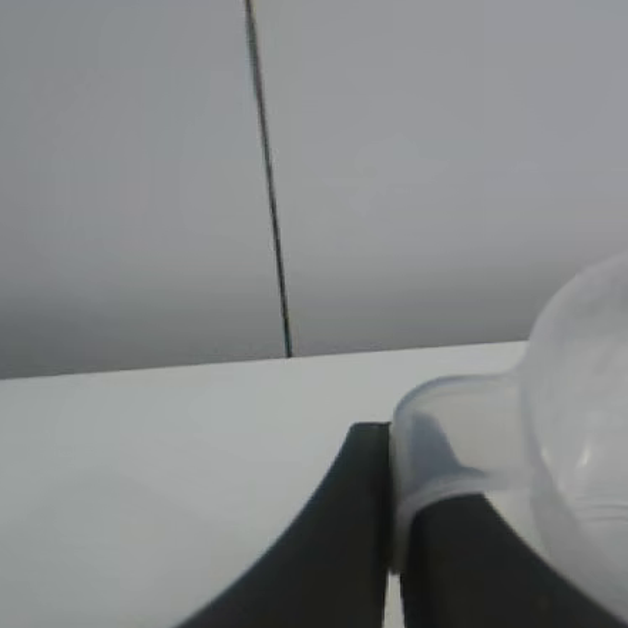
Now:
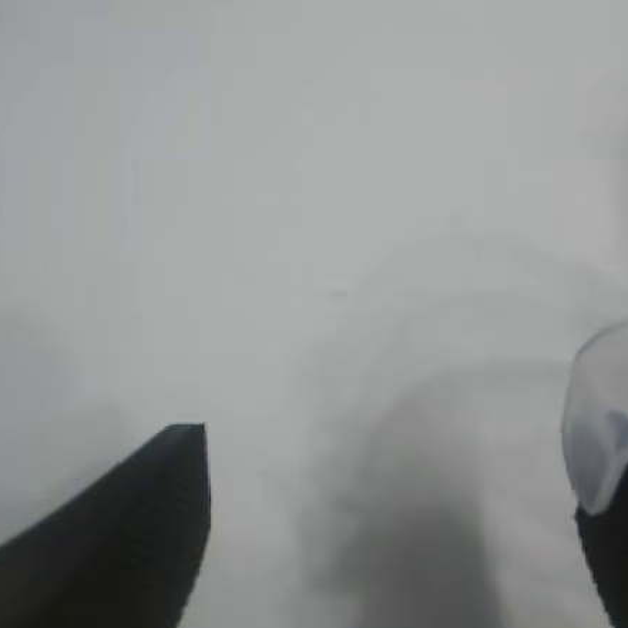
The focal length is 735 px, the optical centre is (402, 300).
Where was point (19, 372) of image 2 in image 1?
out of view
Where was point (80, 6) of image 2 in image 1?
[53, 429]
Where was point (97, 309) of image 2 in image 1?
out of view
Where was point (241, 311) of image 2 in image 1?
out of view
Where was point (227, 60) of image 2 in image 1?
[172, 496]
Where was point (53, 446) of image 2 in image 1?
out of view
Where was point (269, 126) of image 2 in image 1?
[202, 568]
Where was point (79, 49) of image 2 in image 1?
[47, 475]
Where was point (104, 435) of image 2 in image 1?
out of view
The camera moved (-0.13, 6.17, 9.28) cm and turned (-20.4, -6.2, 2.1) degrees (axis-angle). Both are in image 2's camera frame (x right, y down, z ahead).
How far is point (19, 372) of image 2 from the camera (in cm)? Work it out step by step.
Match in image 1: out of view, so can't triangulate
Depth ≈ 20.9 cm
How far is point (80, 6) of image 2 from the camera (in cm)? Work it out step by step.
Match in image 1: (53, 429)
Lens distortion: small
With the camera's turn undone = (53, 429) rotated by (20.4, 6.2, -2.1) degrees = (147, 175)
Parallax in y = 175 − 6 = 169 px
Pixels from centre = 175 − 300 = -125 px
Depth = (focal length × move down − pixels from centre × move ahead) ÷ parallax = (735 × 6.17 − (-125) × 9.28) ÷ 169 = (4534.95 − (-1160)) ÷ 169 = 5694.95 ÷ 169 = 33.7 cm
